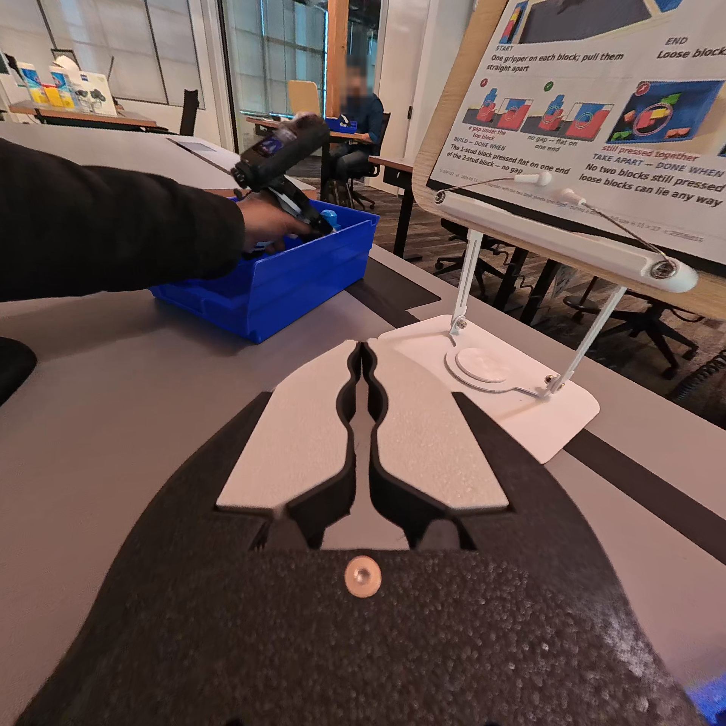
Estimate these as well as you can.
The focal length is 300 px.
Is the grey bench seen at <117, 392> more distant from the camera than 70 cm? no
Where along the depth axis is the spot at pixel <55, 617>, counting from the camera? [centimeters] The camera is 15.6 cm from the spot at pixel <55, 617>.
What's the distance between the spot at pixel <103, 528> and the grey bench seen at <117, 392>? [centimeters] They're about 13.0 cm apart.
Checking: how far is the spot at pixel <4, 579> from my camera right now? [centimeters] Its depth is about 16.6 cm.
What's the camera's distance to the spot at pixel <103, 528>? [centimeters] Estimated at 19.0 cm.
